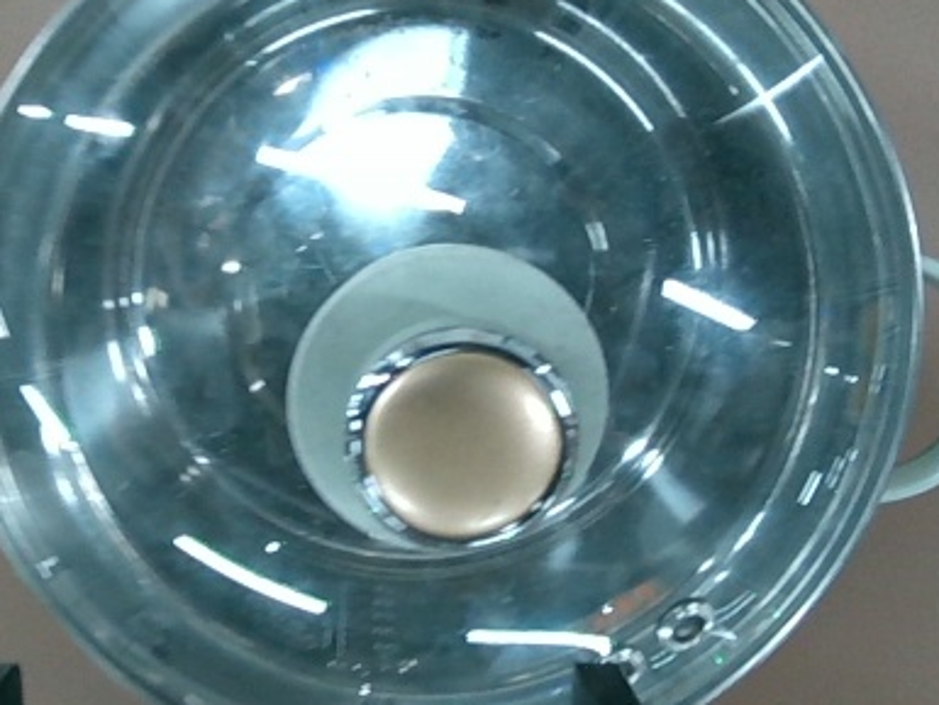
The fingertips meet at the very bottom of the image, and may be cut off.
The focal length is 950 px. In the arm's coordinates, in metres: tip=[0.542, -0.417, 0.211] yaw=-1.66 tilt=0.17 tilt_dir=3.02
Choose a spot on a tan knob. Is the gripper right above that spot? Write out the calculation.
Tan knob: pixel (462, 437)
Spot straight below the gripper: (334, 345)
Error right in the image ≈ 0.031 m
Error up in the image ≈ 0.035 m (as if seen from straight overhead; perspective puts the point's pixel below the landing spot)
Image right, in the arm's axes = (cos(yaw), sin(yaw)) = (cos(-1.66), sin(-1.66)) = (-0.089, -0.996)
Image up, in the arm's axes = (-sin(yaw), cos(yaw)) = (0.996, -0.089)
Move = error right × image right + error up × image up = 0.031 × (-0.089, -0.996) + 0.035 × (0.996, -0.089) = (0.032, -0.034) m
New position = tip + move = (0.542, -0.417) + (0.032, -0.034) = (0.574, -0.451) m
Distance to move = √(0.032² + (-0.034)²) = 0.047 m
Lined up (within 0.02 m)? 0.047 ≥ 0.02, so no
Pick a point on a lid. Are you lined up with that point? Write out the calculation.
Lid: pixel (435, 303)
Spot straight below the gripper: (334, 345)
Error right in the image ≈ 0.028 m
Error up in the image ≈ 0.056 m
Image right, in the arm's axes = (cos(yaw), sin(yaw)) = (cos(-1.66), sin(-1.66)) = (-0.089, -0.996)
Image up, in the arm's axes = (-sin(yaw), cos(yaw)) = (0.996, -0.089)
Move = error right × image right + error up × image up = 0.028 × (-0.089, -0.996) + 0.056 × (0.996, -0.089) = (0.053, -0.033) m
New position = tip + move = (0.542, -0.417) + (0.053, -0.033) = (0.595, -0.450) m
Distance to move = √(0.053² + (-0.033)²) = 0.062 m
Lined up (within 0.02 m)? 0.062 ≥ 0.02, so no
